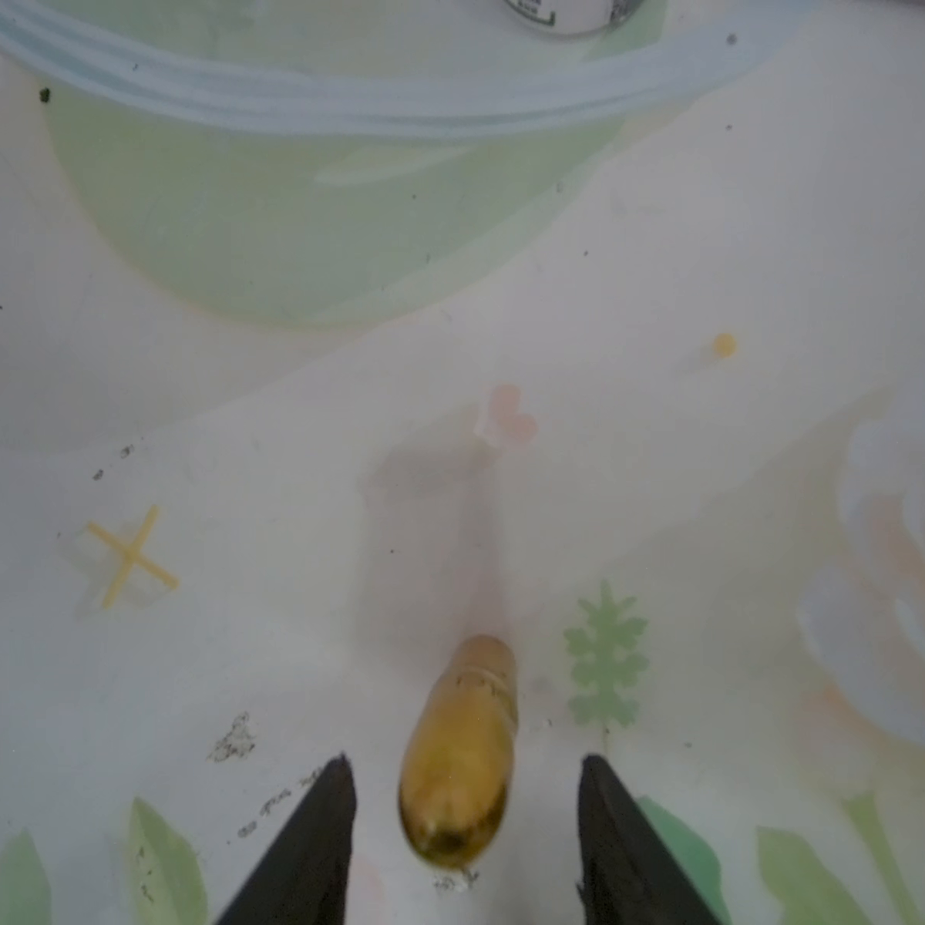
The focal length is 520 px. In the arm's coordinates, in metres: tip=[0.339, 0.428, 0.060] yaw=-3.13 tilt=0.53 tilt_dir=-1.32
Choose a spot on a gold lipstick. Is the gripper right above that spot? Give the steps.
Gold lipstick: pixel (463, 721)
Where the gripper would land: (467, 779)
Error right in the image ~ 0.000 m
Error up in the image ~ 0.012 m
Image right, in the arm's axes = (cos(yaw), sin(yaw)) = (cos(-3.13), sin(-3.13)) = (-1.000, -0.012)
Image up, in the arm's axes = (-sin(yaw), cos(yaw)) = (0.012, -1.000)
Move = error right * image right + error up * image up = 0.000 * (-1.000, -0.012) + 0.012 * (0.012, -1.000) = (0.000, -0.012) m
Target = tip + move = (0.339, 0.428) + (0.000, -0.012) = (0.339, 0.416) m
Distance to move = sqrt(0.000**2 + (-0.012)**2) = 0.012 m
Lined up (within 0.02 m)? 0.012 < 0.02, so yes
